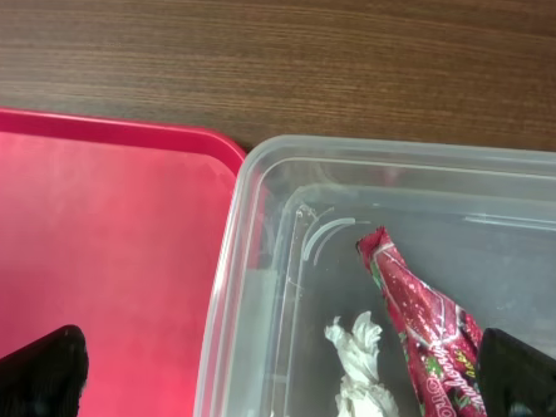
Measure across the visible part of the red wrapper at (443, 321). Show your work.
Real span ≈ 3.8 cm
Edges: (400, 338), (467, 313)
Span in pixels = √((467 - 400)² + (338 - 313)²) = 72 px
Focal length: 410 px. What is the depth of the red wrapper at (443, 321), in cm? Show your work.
Depth = focal length × real span / span in pixels = 410 × 3.8 / 72 = 21.6 cm
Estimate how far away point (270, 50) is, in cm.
27.5
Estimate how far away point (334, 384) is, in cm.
23.2
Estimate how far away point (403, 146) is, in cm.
14.8
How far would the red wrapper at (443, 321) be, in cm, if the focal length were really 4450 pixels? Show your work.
Depth = focal length × real span / span in pixels = 4450 × 3.8 / 72 = 234.9 cm
